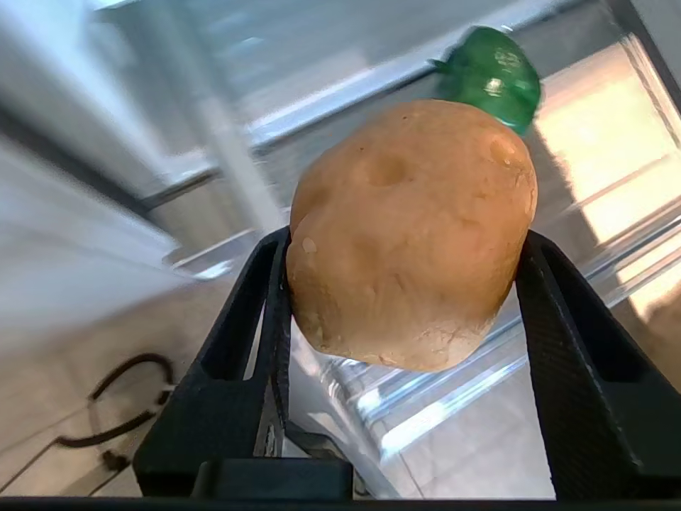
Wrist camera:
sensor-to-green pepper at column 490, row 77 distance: 0.357 metres
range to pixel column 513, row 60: 0.358 metres
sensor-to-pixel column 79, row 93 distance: 0.290 metres
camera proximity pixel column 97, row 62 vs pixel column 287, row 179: pixel column 97, row 62
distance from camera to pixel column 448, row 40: 0.455 metres
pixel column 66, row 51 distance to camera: 0.257 metres
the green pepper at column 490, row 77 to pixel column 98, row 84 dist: 0.280 metres
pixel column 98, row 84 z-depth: 0.291 metres
